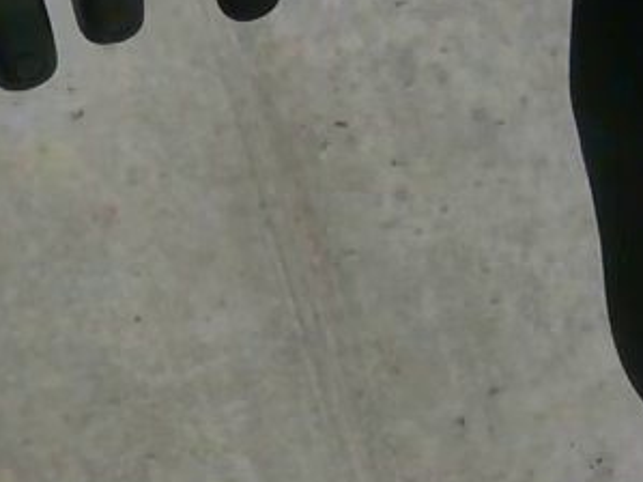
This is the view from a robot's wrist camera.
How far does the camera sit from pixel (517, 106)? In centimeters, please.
approximately 78.0 cm

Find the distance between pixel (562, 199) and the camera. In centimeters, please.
approximately 77.9 cm

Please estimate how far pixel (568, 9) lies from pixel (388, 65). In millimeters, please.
approximately 189 mm

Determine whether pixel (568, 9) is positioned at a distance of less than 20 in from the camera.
no

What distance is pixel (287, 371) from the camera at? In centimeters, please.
approximately 68.8 cm

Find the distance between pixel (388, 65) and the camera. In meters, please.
approximately 0.752 m

